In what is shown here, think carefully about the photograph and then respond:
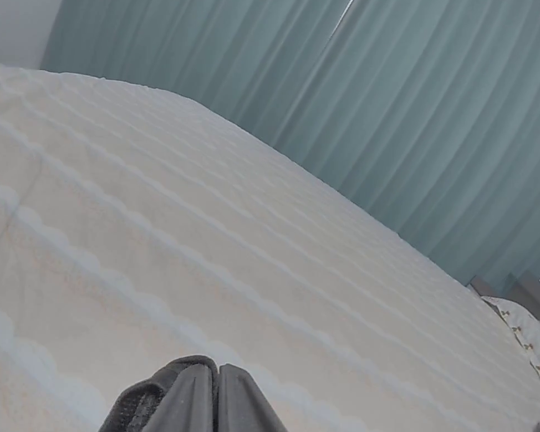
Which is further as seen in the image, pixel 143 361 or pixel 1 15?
pixel 1 15

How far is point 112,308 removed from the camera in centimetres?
14.8

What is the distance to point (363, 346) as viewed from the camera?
27.8 cm

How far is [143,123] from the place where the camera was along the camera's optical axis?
0.479m

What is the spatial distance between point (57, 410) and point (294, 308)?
210 millimetres

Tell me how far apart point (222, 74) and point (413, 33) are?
919 millimetres

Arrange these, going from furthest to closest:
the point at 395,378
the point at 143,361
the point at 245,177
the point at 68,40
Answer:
the point at 68,40 → the point at 245,177 → the point at 395,378 → the point at 143,361

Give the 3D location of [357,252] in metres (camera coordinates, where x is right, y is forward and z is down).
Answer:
(0.168, 0.548, 0.068)

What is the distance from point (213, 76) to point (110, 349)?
4.758ft

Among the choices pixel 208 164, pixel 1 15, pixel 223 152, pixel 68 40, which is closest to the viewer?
pixel 208 164

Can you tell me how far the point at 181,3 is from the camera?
1.244m

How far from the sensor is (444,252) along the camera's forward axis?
1392 millimetres

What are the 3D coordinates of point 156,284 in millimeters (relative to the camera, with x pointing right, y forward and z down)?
(-78, 186, 48)

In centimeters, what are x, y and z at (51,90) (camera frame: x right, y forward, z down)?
(-35.1, 36.4, -21.4)

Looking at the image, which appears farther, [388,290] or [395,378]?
[388,290]

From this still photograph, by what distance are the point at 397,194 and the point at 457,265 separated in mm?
517

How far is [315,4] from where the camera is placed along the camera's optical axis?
45.93 inches

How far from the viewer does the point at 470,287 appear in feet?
4.646

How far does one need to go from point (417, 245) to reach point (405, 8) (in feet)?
3.666

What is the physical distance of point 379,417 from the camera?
20.1cm

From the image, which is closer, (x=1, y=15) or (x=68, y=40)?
(x=1, y=15)

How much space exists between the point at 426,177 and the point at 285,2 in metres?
1.045

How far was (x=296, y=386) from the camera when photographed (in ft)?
0.603
